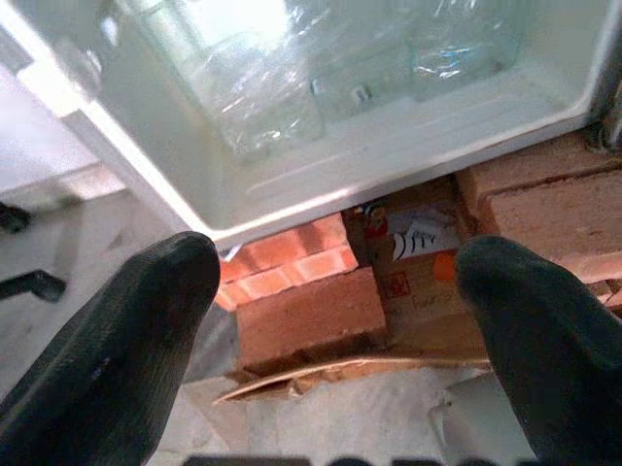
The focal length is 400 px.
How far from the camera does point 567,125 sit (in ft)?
1.271

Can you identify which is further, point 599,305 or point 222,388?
point 222,388

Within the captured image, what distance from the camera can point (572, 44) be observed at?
35.1 centimetres

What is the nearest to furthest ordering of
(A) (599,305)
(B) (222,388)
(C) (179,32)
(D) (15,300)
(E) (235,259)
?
(A) (599,305) → (C) (179,32) → (E) (235,259) → (B) (222,388) → (D) (15,300)

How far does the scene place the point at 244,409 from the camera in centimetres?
55.0

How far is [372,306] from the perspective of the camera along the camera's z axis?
51.6cm

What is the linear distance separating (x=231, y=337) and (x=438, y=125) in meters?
0.431

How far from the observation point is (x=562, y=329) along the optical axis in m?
0.063

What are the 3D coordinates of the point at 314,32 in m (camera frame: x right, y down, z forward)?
(-0.001, -0.191, 0.376)

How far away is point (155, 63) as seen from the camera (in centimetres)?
38.4

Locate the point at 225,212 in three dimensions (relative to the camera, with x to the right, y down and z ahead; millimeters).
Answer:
(-96, -22, 425)

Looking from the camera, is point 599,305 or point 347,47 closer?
point 599,305

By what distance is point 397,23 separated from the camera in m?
0.376

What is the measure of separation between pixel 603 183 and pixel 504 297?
15.12 inches

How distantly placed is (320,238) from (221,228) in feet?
0.408

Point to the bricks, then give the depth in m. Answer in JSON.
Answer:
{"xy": [321, 311], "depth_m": 0.532}

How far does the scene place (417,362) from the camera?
0.487 m
